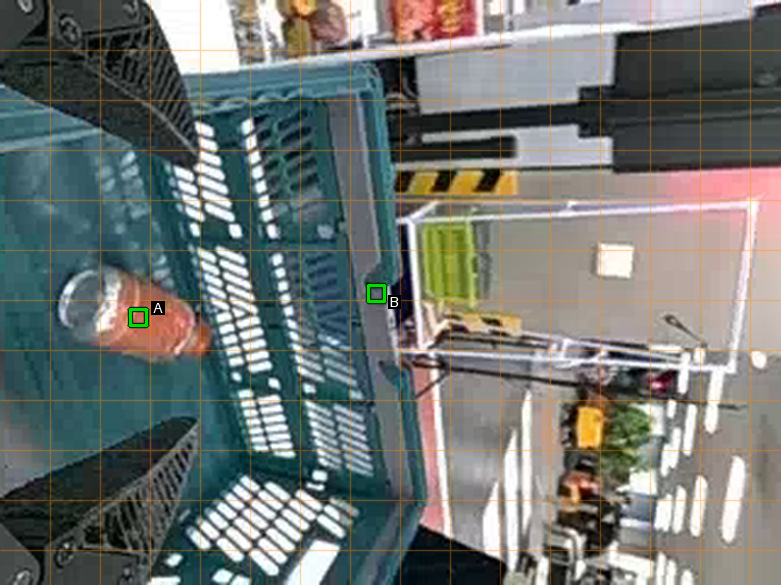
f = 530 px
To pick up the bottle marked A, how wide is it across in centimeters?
6.4
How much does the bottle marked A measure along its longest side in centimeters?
13.9
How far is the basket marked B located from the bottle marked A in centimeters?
19.6
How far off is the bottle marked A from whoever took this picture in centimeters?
42.5
